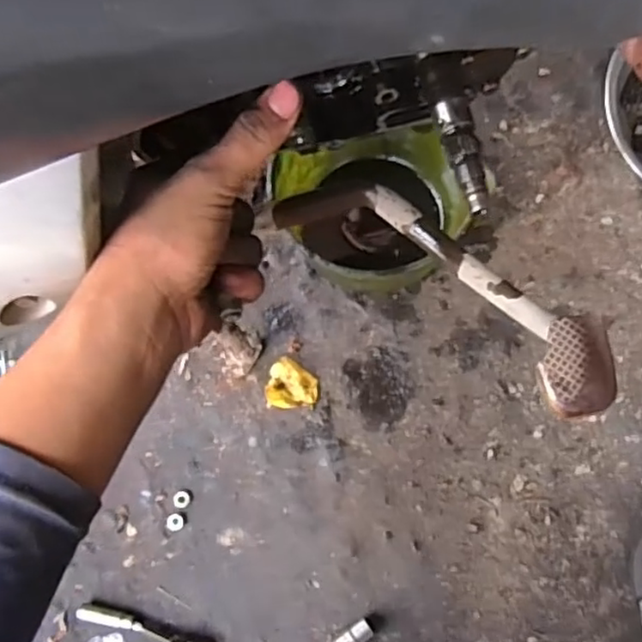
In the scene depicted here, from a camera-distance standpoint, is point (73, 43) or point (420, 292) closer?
point (73, 43)

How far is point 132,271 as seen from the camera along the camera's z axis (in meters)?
0.284

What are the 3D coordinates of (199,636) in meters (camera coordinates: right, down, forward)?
(-0.110, 0.288, 0.554)

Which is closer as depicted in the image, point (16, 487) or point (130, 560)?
point (16, 487)

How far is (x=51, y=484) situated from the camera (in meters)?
0.249

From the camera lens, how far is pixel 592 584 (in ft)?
1.813

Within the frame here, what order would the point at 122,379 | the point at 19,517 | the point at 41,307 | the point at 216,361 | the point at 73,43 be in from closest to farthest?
the point at 73,43 < the point at 19,517 < the point at 122,379 < the point at 41,307 < the point at 216,361

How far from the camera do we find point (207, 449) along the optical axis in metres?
0.619

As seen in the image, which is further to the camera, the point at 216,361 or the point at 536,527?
the point at 216,361

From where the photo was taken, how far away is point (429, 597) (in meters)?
0.559

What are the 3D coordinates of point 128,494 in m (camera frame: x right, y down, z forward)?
(-0.188, 0.172, 0.615)

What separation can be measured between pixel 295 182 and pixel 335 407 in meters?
0.217

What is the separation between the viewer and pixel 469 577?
0.562 m

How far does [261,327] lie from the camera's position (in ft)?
2.090

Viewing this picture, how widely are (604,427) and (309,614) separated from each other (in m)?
0.329

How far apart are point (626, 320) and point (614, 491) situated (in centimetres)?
16.3

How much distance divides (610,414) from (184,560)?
0.424 metres

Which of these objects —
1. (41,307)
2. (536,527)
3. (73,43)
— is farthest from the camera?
(536,527)

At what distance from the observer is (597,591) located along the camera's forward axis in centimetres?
55.0

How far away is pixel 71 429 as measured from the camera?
0.257m

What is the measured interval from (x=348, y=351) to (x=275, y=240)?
0.130 m

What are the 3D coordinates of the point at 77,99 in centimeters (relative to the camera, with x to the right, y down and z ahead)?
(-6.6, -5.9, 18.5)

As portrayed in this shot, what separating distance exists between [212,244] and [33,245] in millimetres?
74
